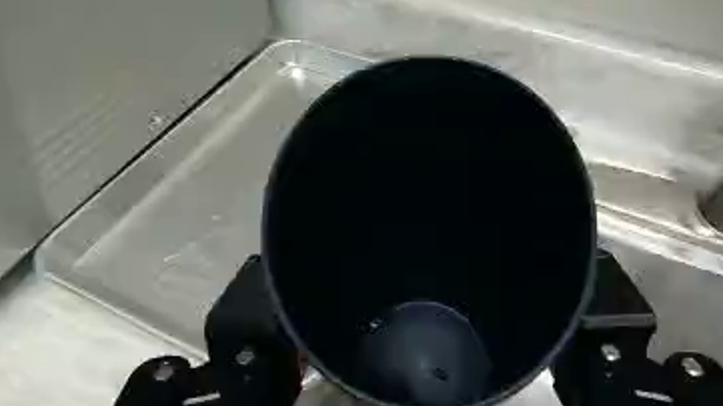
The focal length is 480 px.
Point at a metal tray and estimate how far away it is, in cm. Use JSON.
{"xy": [157, 245], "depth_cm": 37.4}
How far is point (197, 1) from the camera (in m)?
0.410
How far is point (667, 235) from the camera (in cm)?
39.8
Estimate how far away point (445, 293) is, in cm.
20.5
